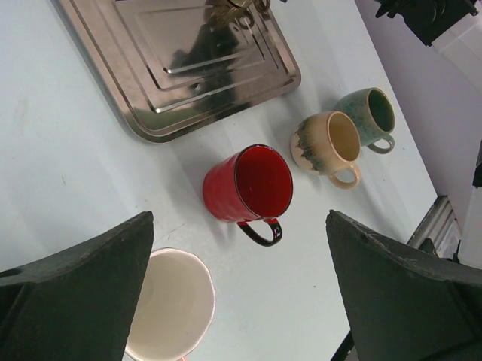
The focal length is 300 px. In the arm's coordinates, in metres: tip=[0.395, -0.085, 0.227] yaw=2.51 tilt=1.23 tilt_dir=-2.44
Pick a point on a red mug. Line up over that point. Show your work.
Red mug: pixel (248, 188)
Going straight down, the gripper lands at: (130, 244)
Offset right in the image ≈ 0.152 m
Offset up in the image ≈ 0.084 m
Image right, in the arm's axes = (cos(yaw), sin(yaw)) = (cos(2.51), sin(2.51)) = (-0.807, 0.590)
Image up, in the arm's axes = (-sin(yaw), cos(yaw)) = (-0.590, -0.807)
Move = offset right × image right + offset up × image up = 0.152 × (-0.807, 0.590) + 0.084 × (-0.590, -0.807) = (-0.172, 0.022) m
Goal = tip + move = (0.395, -0.085) + (-0.172, 0.022) = (0.223, -0.063) m
Distance to move = √((-0.172)² + 0.022²) = 0.173 m
Already lined up (within 0.02 m)? 0.173 ≥ 0.02, so no
